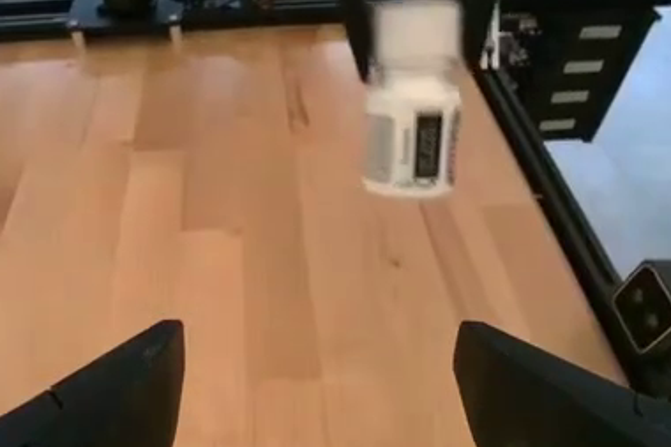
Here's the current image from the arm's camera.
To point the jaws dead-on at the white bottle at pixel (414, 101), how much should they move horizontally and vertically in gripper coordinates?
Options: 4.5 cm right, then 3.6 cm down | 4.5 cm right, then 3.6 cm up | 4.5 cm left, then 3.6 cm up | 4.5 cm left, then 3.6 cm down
4.5 cm right, then 3.6 cm up

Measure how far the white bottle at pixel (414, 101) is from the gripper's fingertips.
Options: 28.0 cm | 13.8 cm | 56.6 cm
13.8 cm

